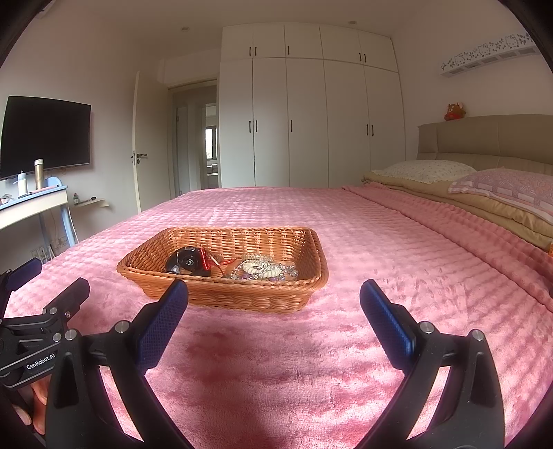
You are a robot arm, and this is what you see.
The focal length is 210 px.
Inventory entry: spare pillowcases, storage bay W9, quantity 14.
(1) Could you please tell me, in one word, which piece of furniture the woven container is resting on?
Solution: Bed
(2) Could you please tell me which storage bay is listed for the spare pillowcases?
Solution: The spare pillowcases are listed in storage bay W9.
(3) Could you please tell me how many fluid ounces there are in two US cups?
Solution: There are 16 US fluid ounces in two US cups.
(4) Compute the depth of the wicker basket near (277, 242) in camera coordinates. (Unit: centimeters) Round it.
Solution: 39
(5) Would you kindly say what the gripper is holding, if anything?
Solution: Nothing at all
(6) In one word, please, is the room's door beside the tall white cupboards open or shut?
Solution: Open
(7) State how much farther from the camera the surface at (170, 79) is than the surface at (284, 274). (Unit: centimeters) Round it.
Solution: 191
